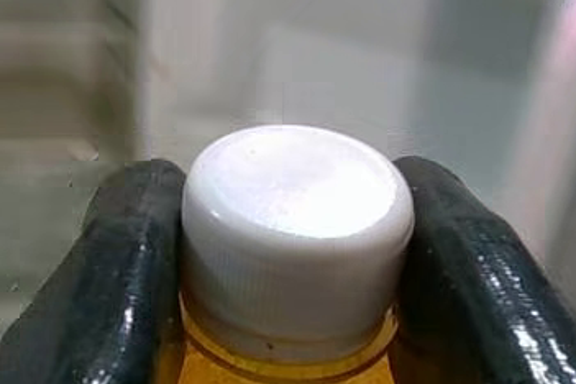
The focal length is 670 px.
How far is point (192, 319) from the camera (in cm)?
8.3
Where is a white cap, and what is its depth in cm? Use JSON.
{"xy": [297, 214], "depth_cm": 7.6}
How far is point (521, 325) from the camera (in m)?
0.062
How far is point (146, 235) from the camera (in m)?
0.074
